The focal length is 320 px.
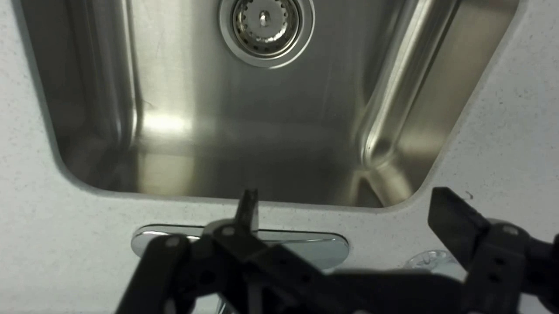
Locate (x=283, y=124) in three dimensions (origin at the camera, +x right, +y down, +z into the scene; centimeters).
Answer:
(0.4, -4.9, 47.0)

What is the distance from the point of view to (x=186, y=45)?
39.9 centimetres

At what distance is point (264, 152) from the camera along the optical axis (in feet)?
1.581

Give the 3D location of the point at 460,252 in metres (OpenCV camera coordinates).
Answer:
(0.074, 0.039, 0.133)

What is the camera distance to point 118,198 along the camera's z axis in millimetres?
329

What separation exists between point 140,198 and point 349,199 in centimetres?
25.0

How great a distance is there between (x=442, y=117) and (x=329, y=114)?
0.157 meters

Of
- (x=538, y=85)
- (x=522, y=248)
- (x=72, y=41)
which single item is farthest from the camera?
(x=72, y=41)

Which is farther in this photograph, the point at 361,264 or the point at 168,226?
the point at 361,264

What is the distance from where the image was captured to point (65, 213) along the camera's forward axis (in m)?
0.332

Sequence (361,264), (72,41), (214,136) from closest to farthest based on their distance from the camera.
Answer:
(72,41), (361,264), (214,136)

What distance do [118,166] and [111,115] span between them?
0.231ft

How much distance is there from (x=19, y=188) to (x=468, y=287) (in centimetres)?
37.7

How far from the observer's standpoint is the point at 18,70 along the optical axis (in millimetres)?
248

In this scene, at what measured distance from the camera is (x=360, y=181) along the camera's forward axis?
0.471m

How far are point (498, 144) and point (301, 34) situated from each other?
0.258m

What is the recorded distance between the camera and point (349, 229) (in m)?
0.388

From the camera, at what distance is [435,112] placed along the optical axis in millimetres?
369

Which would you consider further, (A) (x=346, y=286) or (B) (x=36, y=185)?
(B) (x=36, y=185)

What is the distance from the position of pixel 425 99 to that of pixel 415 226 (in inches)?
6.22

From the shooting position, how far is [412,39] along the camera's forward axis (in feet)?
1.329

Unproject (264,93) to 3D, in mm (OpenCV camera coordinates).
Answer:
(-22, -89, 446)
